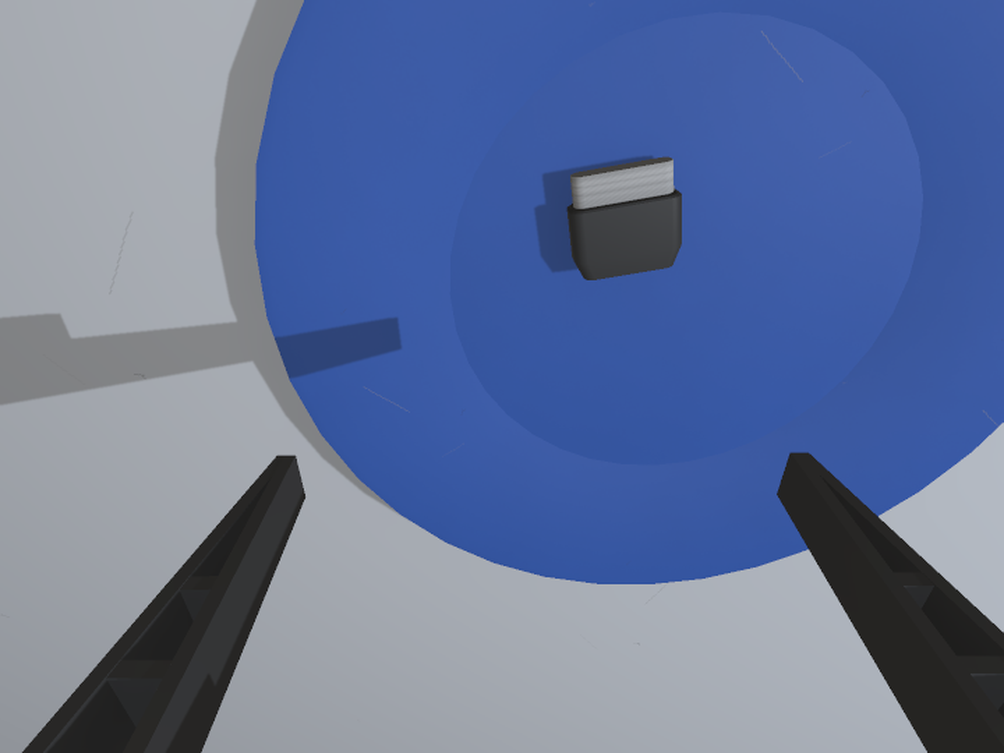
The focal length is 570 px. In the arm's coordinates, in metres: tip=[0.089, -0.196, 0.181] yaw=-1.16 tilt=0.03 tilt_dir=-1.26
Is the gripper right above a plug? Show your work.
Plug: pixel (625, 219)
Spot straight below the gripper: (516, 294)
Gap right in the picture: about 0.030 m
Gap up in the picture: about 0.026 m
Picture right, in the arm's axes = (cos(yaw), sin(yaw)) = (cos(-1.16), sin(-1.16)) = (0.399, -0.917)
Picture up, in the arm's axes = (-sin(yaw), cos(yaw)) = (0.917, 0.399)
Move = gap right * picture right + gap up * picture up = 0.030 * (0.399, -0.917) + 0.026 * (0.917, 0.399) = (0.036, -0.017) m
New position = tip + move = (0.089, -0.196) + (0.036, -0.017) = (0.125, -0.213) m
Distance to move = sqrt(0.036^2 + (-0.017)^2) = 0.040 m
Lined up (within 0.02 m)? 0.040 >= 0.02, so no
